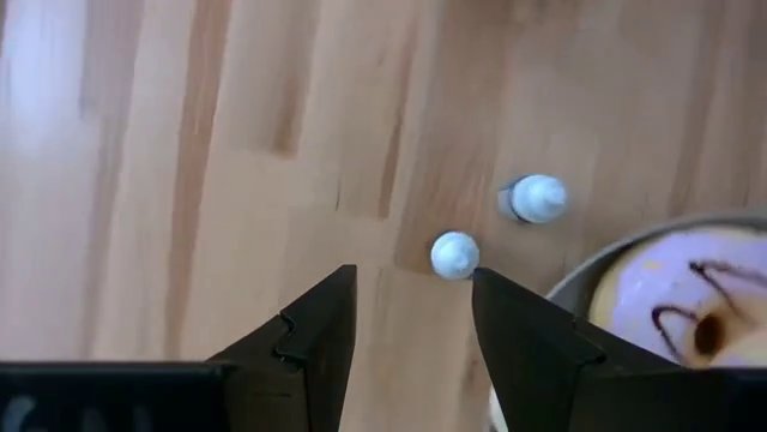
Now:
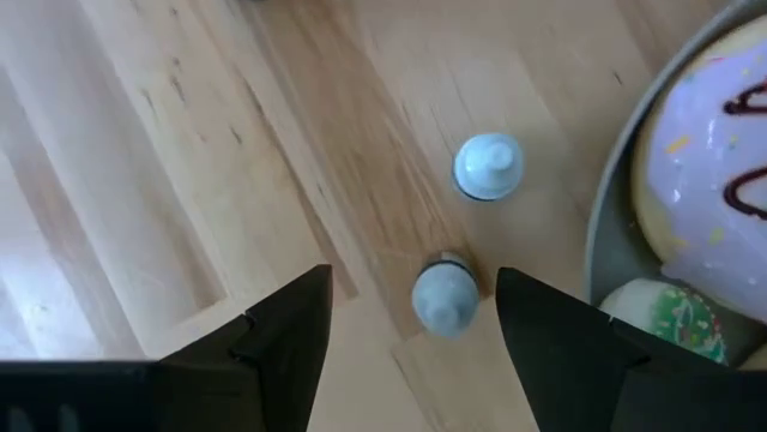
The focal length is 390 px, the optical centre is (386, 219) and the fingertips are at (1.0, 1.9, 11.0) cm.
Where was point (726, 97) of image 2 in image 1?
[696, 259]
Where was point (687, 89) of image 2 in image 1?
[680, 240]
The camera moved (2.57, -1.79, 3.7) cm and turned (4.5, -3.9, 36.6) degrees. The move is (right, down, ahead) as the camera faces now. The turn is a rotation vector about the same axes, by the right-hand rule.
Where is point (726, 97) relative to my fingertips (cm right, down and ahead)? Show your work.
In image 1: (696, 259)
Lens distortion: small
Corrected for the turn = (696, 259) rotated by (-4.5, 3.9, -36.6) degrees = (707, 80)
Shift in x = 707 - 726 = -19 px
Pixels from centre = 707 - 386 = 321 px
Depth = (focal length × move right - pixels from centre × move ahead) / shift = (390 × 2.57 - 321 × 3.7) / (-19) = (1002.3 - 1187.7) / (-19) = -185.4 / (-19) = 9.8 cm
Right of the camera ≈ 8.7 cm
Down from the camera ≈ -3.1 cm
From the fingertips = (right, down, depth) - fingertips = (8.7, -3.1, 9.8) - (1.0, 1.9, 11.0) = (7.7, -5.0, -1.2) cm
Would the fingertips close on that exact spot? no
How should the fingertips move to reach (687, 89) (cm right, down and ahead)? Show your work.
In image 1: (680, 240)
Lens distortion: small, but the point shifts too little to triangulate reliably
Depth ≈ 9.8 cm
Right of the camera = (x - centre x) × depth / focal length = (687 - 386) × 9.8 / 390 = 7.6 cm
Down from the camera = (y - centre y) × depth / focal length = (89 - 219) × 9.8 / 390 = -3.3 cm
From the fingertips = (right, down, depth) - fingertips = (7.6, -3.3, 9.8) - (1.0, 1.9, 11.0) = (6.6, -5.2, -1.2) cm
Would the fingertips close on that exact spot? no
